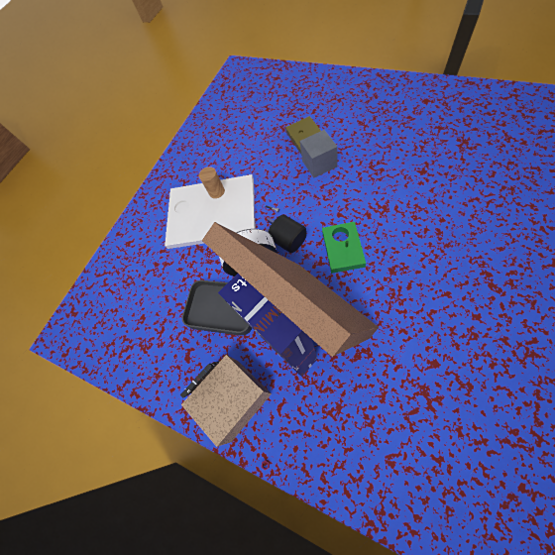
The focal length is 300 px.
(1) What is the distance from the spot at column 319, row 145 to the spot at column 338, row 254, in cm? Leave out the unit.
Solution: 19.8
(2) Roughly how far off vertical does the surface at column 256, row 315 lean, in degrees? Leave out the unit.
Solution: 90
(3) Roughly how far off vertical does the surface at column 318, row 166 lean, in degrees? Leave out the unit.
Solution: 0
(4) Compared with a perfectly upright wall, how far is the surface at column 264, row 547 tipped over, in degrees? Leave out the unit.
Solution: 0
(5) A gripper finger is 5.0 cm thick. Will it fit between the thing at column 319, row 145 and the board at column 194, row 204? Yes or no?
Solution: Yes
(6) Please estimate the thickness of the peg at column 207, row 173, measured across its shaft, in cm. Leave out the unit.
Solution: 3.1
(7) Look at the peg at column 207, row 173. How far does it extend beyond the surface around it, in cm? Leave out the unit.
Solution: 4.7
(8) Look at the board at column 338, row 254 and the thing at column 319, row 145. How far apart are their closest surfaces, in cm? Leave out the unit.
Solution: 11.6
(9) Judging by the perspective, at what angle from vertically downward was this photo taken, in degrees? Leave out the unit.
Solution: 26
